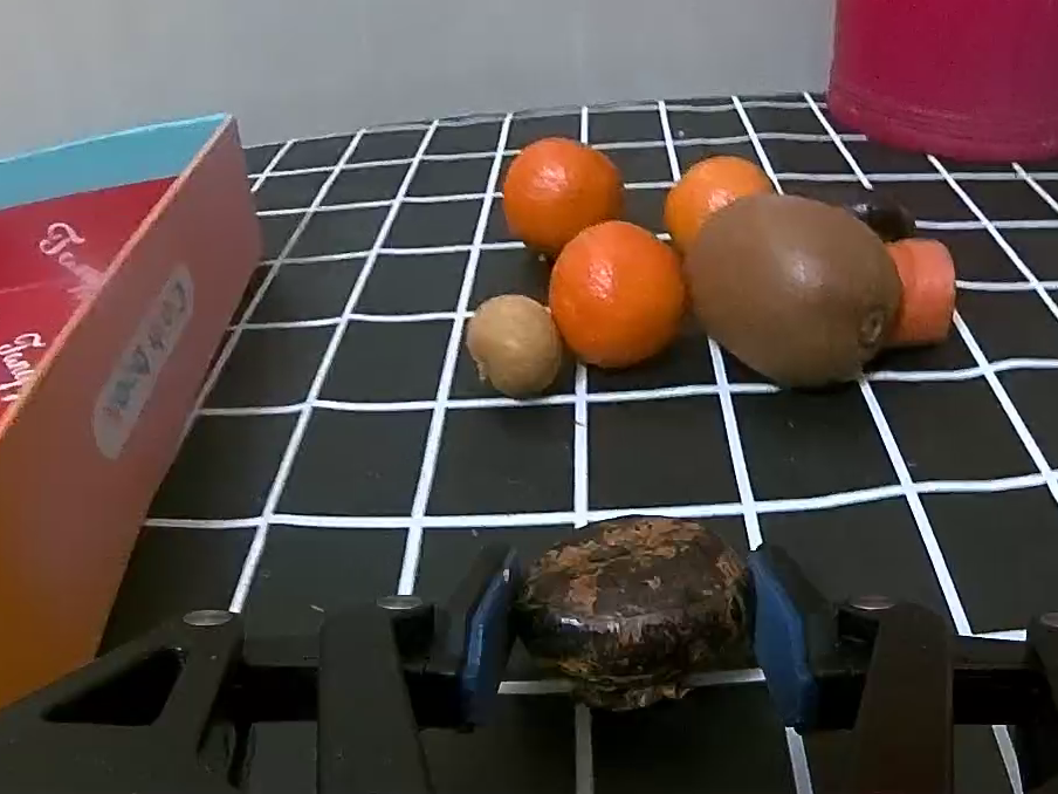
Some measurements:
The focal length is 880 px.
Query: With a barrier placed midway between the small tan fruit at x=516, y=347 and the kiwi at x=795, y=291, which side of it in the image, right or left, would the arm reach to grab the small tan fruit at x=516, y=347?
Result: Left.
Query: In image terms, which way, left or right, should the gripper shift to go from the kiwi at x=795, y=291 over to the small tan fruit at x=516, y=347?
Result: Left.
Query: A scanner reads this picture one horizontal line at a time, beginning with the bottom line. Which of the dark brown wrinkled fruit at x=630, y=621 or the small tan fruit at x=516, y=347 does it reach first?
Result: The dark brown wrinkled fruit.
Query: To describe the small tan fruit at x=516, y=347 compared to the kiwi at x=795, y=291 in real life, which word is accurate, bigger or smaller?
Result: Smaller.
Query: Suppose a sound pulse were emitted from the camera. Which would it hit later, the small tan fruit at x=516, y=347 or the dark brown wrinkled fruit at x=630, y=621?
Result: The small tan fruit.
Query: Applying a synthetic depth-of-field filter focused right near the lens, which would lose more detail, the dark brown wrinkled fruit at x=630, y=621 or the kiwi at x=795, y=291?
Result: The kiwi.
